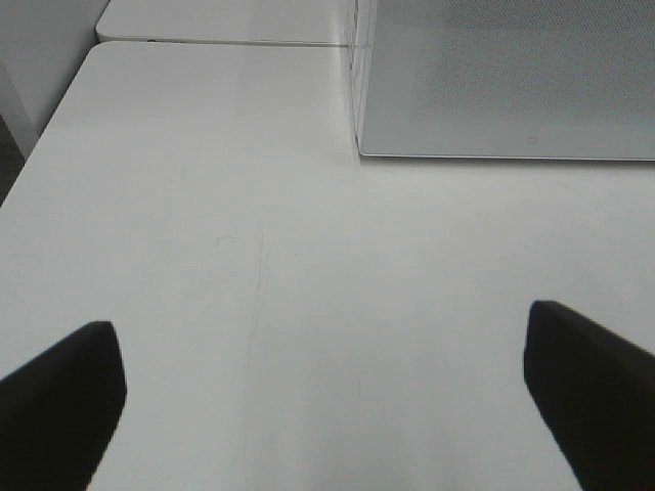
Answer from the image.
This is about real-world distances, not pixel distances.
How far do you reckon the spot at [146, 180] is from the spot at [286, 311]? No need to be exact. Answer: 0.21 m
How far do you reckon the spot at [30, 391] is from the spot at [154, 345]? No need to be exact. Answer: 0.32 m
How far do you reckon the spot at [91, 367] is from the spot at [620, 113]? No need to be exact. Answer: 0.53 m
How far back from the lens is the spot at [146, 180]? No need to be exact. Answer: 0.51 m
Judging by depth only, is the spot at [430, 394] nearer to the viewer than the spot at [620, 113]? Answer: yes
